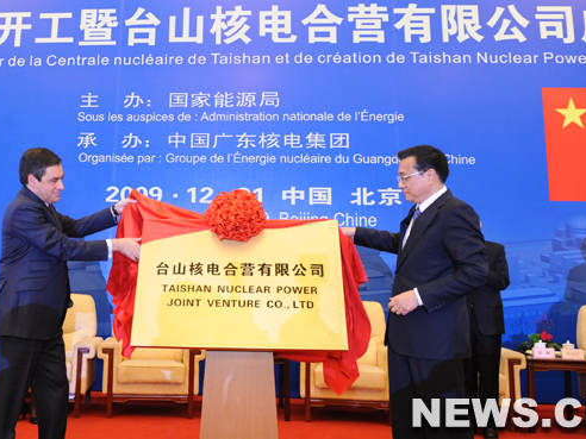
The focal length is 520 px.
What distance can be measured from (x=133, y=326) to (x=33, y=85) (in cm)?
386

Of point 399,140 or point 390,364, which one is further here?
point 399,140

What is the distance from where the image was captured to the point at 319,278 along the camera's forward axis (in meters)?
2.32

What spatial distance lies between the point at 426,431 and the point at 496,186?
3.38 metres

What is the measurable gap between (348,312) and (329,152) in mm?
2644

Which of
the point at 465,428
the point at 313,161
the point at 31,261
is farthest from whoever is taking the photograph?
the point at 313,161

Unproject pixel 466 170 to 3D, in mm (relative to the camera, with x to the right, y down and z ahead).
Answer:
(1645, -465, 4999)

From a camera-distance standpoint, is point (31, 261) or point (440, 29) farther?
point (440, 29)

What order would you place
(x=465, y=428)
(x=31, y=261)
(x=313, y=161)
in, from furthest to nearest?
(x=313, y=161) > (x=31, y=261) > (x=465, y=428)

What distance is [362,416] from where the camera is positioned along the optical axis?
435cm

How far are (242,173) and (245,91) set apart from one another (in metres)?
0.81

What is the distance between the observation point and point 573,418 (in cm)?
424

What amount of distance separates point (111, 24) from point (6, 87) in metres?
1.22

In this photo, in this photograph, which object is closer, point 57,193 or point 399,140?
point 57,193

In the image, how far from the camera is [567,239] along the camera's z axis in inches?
197

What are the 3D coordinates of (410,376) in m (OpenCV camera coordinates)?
(0.52, 0.69, 2.31)

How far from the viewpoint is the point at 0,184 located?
4945 mm

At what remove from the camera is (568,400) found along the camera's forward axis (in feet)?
14.1

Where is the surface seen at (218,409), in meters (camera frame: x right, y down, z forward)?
(-0.33, 0.85, 2.30)

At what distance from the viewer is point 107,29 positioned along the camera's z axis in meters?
5.10

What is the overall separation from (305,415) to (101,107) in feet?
11.3

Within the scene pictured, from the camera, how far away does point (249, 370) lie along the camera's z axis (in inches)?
92.3

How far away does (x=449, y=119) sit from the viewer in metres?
5.06
